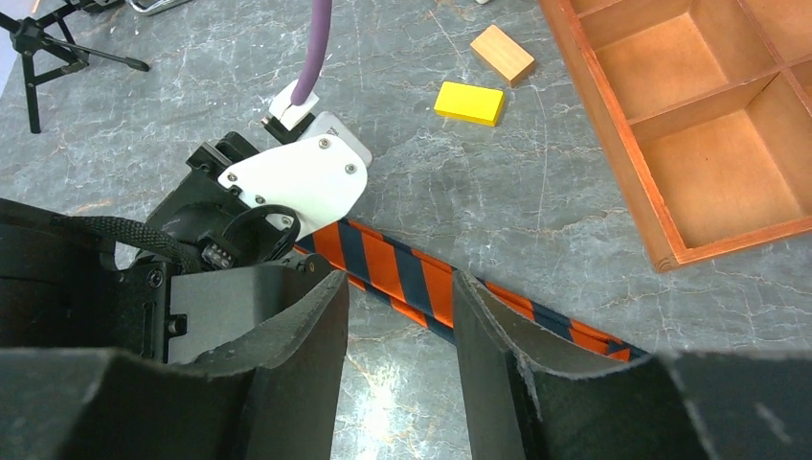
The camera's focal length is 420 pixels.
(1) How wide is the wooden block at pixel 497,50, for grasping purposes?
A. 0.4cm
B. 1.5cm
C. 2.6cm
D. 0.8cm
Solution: C
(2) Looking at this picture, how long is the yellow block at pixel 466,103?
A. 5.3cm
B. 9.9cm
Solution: A
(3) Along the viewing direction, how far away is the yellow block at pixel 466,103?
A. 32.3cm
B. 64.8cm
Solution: A
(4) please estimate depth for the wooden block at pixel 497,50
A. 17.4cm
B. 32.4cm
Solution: B
